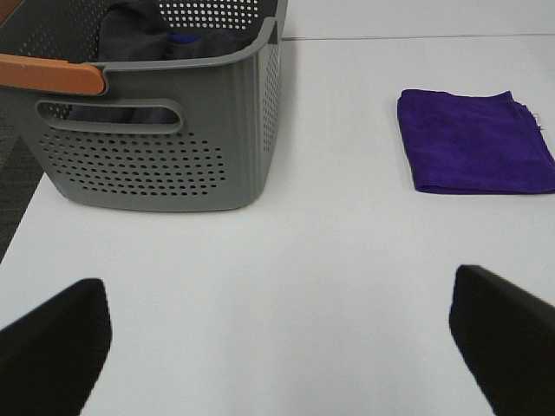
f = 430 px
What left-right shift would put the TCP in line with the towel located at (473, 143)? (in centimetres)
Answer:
It comes to 22.1 centimetres right.
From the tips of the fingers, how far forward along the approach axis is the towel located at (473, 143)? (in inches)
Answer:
Roughly 14.0 inches.
